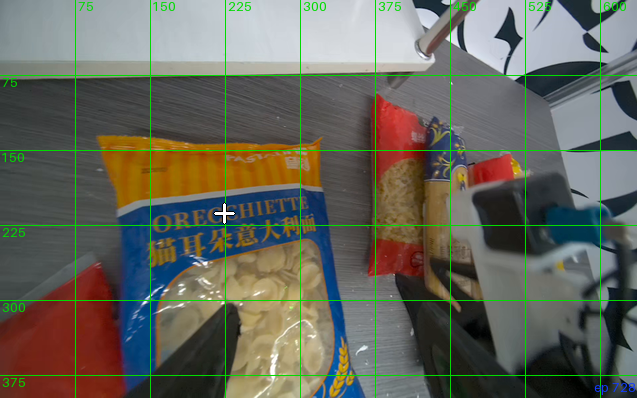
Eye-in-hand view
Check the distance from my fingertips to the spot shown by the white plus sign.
11.4 cm
